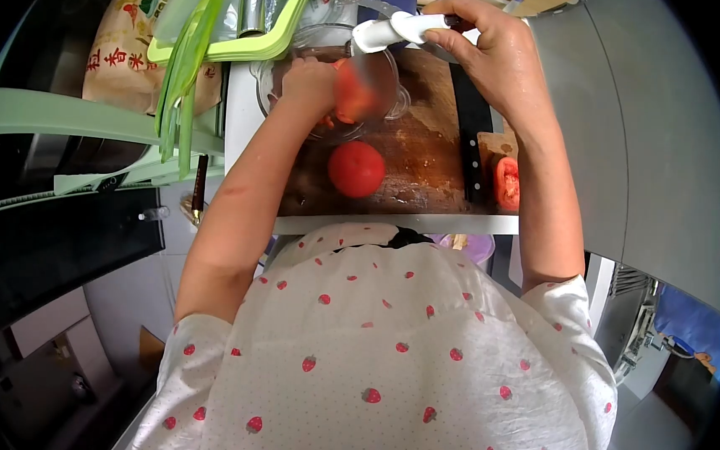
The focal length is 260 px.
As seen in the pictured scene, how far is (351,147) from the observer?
34.9 centimetres

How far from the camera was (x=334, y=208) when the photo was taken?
0.42 meters

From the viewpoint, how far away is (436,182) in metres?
0.41

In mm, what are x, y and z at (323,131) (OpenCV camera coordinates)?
(-56, -147, 387)

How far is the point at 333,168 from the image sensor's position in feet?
1.17

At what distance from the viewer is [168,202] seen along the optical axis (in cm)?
116.2

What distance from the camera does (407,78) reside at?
0.38 m

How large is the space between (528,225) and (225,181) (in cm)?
30.0

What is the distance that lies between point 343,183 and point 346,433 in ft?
0.99

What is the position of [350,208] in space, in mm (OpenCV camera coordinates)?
(-15, -26, 421)

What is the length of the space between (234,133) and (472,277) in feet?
1.43

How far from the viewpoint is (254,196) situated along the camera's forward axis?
0.22 meters

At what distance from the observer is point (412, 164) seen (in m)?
0.41

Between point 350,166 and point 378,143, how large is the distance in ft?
0.28

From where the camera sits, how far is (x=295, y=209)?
0.42 m

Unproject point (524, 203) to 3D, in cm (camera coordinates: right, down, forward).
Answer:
(16.2, -2.4, 21.8)
